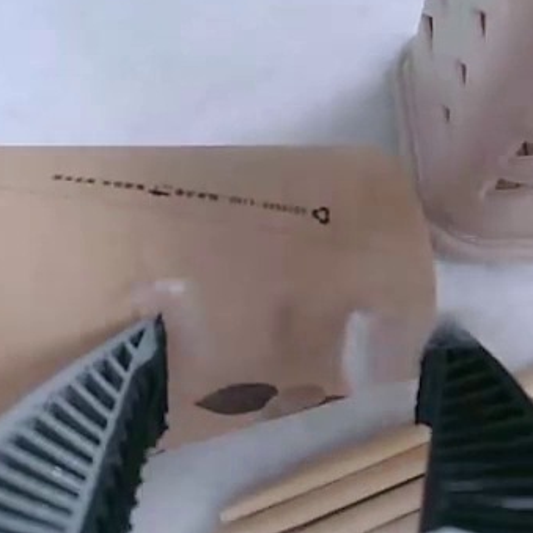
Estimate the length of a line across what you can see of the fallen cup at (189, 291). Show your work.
Physical span ~ 5.7 cm
Edge pixels: (188, 442), (191, 147)
Span in pixels = sqrt((191 - 188)**2 + (442 - 147)**2) = 295 px
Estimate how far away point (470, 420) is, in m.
0.100
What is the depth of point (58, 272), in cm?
11.8
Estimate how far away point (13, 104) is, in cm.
21.1
